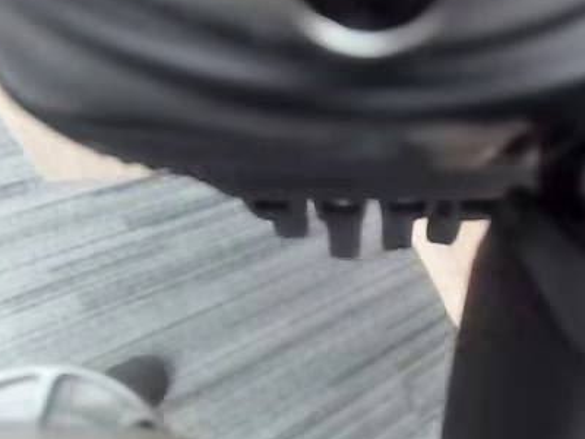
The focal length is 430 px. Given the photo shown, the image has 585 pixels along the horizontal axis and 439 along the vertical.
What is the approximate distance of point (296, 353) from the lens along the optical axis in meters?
0.586

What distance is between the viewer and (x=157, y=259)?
59.7 centimetres

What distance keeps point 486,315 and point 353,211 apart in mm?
69

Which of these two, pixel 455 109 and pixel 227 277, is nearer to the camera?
pixel 455 109

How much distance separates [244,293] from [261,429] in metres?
0.177

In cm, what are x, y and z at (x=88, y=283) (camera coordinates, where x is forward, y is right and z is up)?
(57.3, -24.2, -8.1)

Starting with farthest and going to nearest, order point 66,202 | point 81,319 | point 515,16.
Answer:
1. point 66,202
2. point 81,319
3. point 515,16

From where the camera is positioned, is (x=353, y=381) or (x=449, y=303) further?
(x=449, y=303)

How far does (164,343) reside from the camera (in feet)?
1.844

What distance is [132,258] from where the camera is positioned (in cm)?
59.2

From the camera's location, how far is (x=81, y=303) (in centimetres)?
56.3

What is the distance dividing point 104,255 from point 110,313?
74mm

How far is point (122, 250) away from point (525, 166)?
0.590m

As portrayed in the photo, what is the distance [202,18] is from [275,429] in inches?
22.84

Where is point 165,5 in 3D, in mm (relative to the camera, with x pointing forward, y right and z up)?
(48, -12, 21)

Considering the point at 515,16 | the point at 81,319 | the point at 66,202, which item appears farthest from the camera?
the point at 66,202

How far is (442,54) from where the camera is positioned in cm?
4.6

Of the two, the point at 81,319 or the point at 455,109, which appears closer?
the point at 455,109

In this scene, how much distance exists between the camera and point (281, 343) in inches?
23.13

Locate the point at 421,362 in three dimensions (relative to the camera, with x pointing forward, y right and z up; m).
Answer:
(0.614, 0.193, -0.217)

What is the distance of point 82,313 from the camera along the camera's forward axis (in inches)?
22.02

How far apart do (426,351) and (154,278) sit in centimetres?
39.6

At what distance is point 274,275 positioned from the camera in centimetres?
61.8
